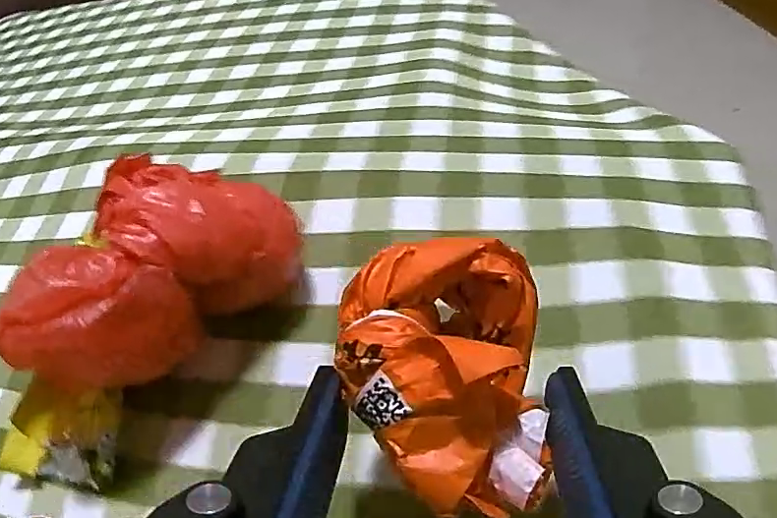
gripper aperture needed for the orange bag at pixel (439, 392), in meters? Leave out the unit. 0.032
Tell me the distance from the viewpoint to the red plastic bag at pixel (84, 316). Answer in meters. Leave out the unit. 0.122
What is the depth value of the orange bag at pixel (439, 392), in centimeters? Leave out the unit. 9.7
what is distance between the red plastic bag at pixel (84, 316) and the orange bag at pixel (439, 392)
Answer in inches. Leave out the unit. 3.4
